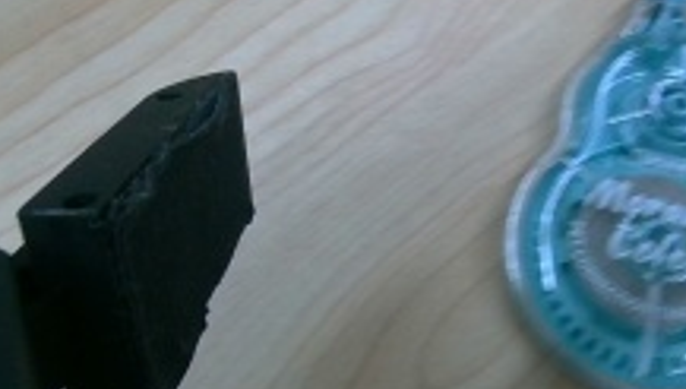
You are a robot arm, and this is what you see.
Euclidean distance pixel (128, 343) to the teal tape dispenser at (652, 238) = 8.9 cm
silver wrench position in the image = Not in view
